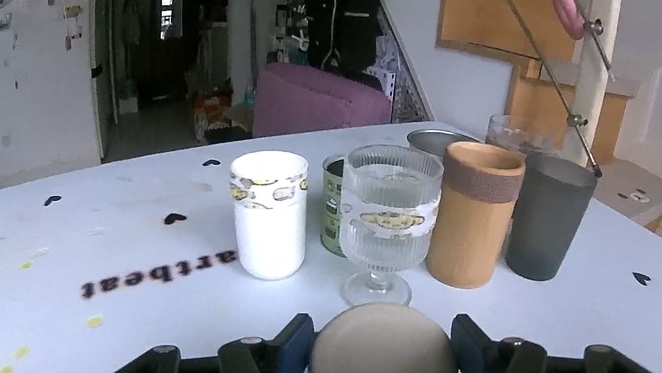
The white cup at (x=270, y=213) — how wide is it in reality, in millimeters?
I'd put it at 57 mm.
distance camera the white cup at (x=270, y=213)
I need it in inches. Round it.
Depth: 11 in.
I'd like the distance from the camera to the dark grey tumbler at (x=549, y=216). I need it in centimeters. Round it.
33 cm, roughly.
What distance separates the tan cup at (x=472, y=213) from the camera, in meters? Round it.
It's 0.31 m away.
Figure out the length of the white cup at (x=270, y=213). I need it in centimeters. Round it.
It's about 11 cm long.
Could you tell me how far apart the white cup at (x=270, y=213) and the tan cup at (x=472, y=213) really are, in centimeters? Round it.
~15 cm
